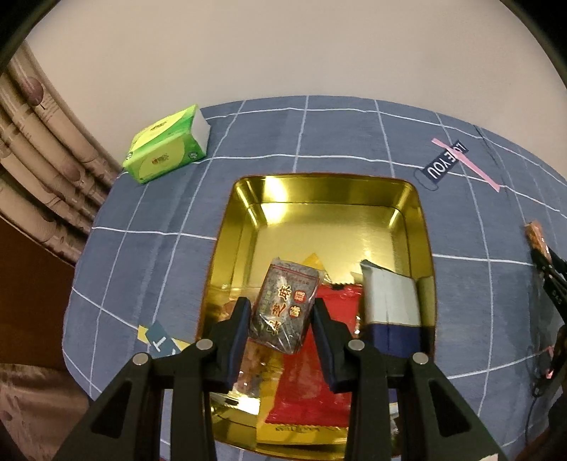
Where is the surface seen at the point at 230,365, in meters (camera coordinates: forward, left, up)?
(0.069, 0.018, -0.044)

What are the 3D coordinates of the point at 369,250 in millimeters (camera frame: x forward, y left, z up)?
(199, -87, -5)

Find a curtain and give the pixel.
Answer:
[42, 159]

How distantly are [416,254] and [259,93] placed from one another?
388mm

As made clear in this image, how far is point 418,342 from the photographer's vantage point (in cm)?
13.1

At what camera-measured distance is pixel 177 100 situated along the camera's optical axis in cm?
37.6

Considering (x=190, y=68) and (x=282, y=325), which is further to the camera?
(x=190, y=68)

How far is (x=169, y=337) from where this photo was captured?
19.5 centimetres

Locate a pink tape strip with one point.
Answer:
[469,163]

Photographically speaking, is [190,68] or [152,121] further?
[152,121]

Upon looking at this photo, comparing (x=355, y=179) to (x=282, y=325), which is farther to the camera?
(x=355, y=179)

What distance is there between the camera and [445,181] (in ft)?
0.71

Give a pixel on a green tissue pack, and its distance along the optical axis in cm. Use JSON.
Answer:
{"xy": [166, 143], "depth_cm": 25.8}

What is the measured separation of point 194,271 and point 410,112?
1.382ft

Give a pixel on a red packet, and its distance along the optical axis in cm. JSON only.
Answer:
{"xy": [312, 383], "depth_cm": 12.0}

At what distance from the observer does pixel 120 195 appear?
322 millimetres

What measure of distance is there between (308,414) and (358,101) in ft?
1.41

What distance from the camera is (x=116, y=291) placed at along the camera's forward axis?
9.25 inches

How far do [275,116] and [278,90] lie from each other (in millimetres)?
82

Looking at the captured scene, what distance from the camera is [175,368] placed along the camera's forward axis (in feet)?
0.21

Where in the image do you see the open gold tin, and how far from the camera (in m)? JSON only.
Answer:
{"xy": [329, 188], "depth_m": 0.204}

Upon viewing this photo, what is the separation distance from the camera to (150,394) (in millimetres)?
50
